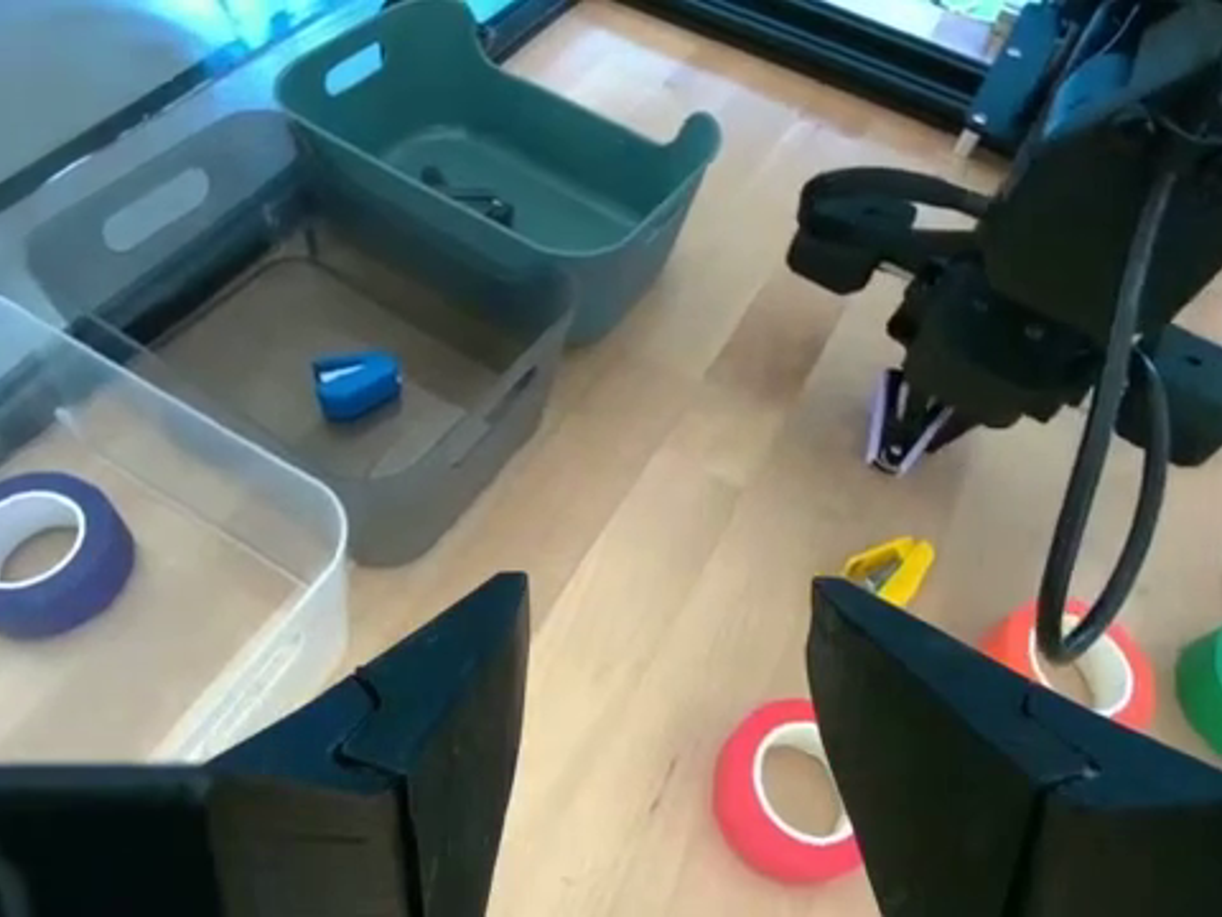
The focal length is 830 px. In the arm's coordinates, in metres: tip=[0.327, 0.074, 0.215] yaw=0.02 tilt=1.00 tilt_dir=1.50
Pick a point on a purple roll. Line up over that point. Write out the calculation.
Purple roll: at (29, 554)
Spot straight below the gripper: (535, 904)
Offset right in the picture: about -0.212 m
Offset up in the picture: about 0.121 m
Picture right, in the arm's axes = (cos(yaw), sin(yaw)) = (cos(0.02), sin(0.02)) = (1.000, 0.020)
Picture up, in the arm's axes = (-sin(yaw), cos(yaw)) = (-0.020, 1.000)
Move = offset right * picture right + offset up * picture up = -0.212 * (1.000, 0.020) + 0.121 * (-0.020, 1.000) = (-0.214, 0.117) m
Goal = tip + move = (0.327, 0.074) + (-0.214, 0.117) = (0.113, 0.191) m
Length of the move = sqrt((-0.214)^2 + 0.117^2) = 0.244 m
Lined up before the move (within 0.02 m)? 0.244 >= 0.02, so no
